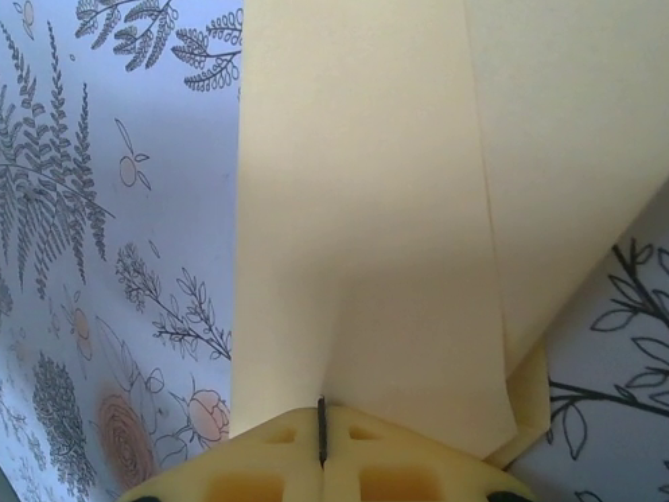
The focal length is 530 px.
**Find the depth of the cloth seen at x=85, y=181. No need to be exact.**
0.15 m

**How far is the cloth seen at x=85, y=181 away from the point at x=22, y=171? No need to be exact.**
0.05 m

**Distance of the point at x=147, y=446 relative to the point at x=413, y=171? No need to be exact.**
0.13 m

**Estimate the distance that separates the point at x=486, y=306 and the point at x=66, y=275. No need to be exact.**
0.15 m

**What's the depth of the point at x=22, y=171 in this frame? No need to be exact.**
0.19 m

